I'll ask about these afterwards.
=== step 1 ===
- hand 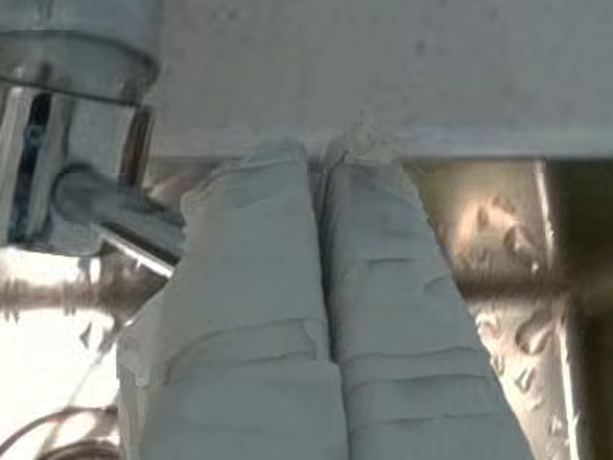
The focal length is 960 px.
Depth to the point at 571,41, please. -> about 28.1 centimetres
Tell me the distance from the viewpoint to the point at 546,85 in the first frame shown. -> about 27.8 centimetres
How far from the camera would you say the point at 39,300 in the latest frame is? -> about 43.6 centimetres
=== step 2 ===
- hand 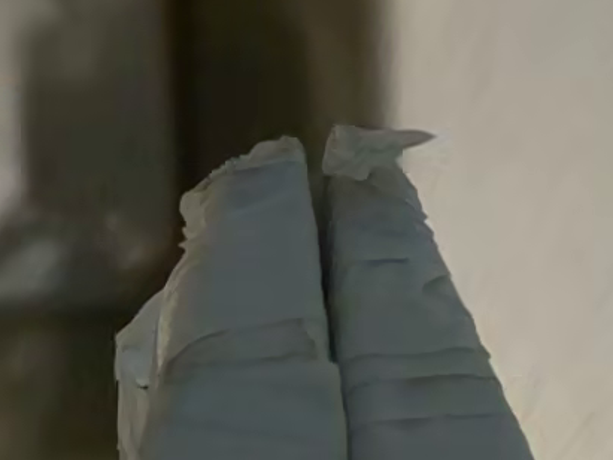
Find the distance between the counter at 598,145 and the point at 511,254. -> about 4.6 centimetres
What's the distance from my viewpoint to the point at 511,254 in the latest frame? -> about 30.4 centimetres
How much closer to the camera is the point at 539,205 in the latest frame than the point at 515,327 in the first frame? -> 17.2 centimetres
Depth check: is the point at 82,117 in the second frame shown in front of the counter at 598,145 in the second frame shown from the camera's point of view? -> no
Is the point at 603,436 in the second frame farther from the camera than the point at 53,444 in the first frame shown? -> no
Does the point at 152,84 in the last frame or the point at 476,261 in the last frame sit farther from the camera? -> the point at 152,84 in the last frame
